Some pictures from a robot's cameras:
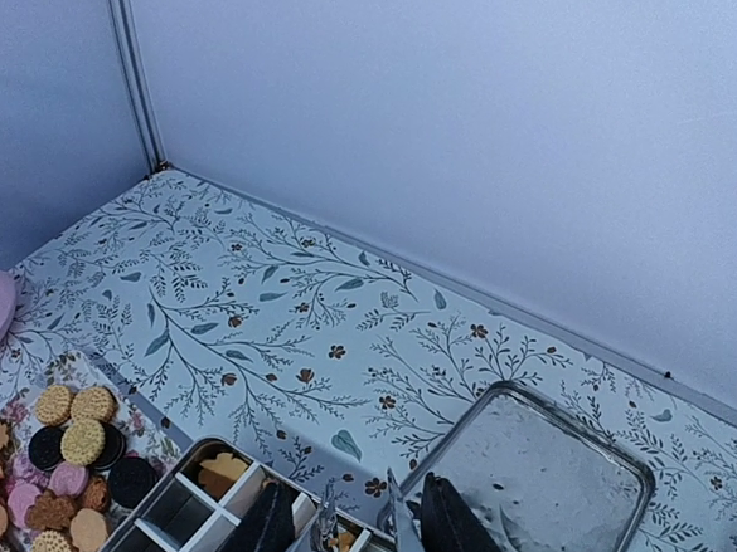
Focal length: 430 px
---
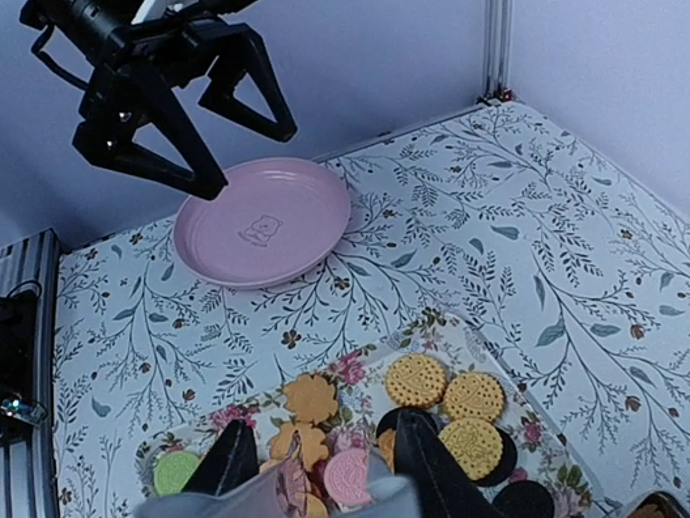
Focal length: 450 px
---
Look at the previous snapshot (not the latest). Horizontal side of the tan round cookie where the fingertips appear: right
